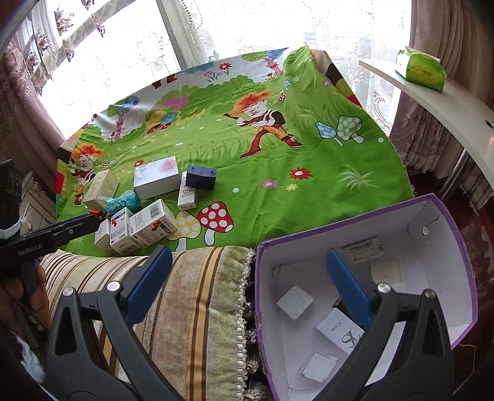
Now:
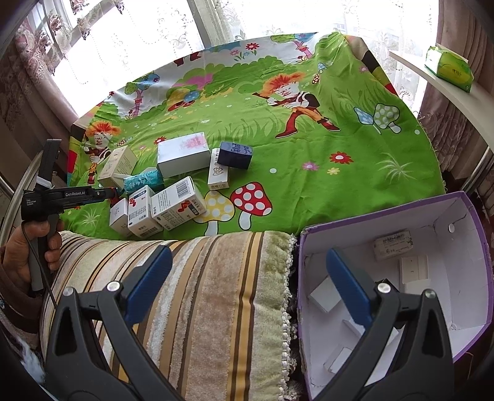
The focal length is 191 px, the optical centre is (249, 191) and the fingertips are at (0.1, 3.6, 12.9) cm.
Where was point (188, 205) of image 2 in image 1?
[160, 225]
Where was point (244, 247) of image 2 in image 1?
[203, 260]
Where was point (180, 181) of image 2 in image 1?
[153, 203]
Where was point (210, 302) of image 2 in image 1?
[171, 306]
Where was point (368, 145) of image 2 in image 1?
[328, 158]
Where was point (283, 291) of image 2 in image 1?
[237, 299]
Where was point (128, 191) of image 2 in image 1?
[109, 213]
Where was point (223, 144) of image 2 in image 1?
[190, 168]
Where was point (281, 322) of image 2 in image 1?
[235, 325]
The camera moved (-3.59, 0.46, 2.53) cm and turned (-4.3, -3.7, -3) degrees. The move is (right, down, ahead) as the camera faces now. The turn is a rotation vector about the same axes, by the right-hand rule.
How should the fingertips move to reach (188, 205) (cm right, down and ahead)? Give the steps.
In image 1: (160, 225)
Lens distortion: too large to triangulate
Depth ≈ 24.0 cm
Right of the camera ≈ -8.0 cm
Down from the camera ≈ 1.8 cm
Offset = (right, down, depth) − fingertips = (-8.0, 1.8, 24.0) − (0.1, 3.6, 12.9) = (-8.1, -1.8, 11.1) cm
Between the fingers? no
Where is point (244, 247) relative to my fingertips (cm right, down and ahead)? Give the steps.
In image 1: (203, 260)
Lens distortion: too large to triangulate
Depth ≈ 17.5 cm
Right of the camera ≈ -0.5 cm
Down from the camera ≈ 5.3 cm
Offset = (right, down, depth) − fingertips = (-0.5, 5.3, 17.5) − (0.1, 3.6, 12.9) = (-0.6, 1.7, 4.6) cm
Between the fingers? no
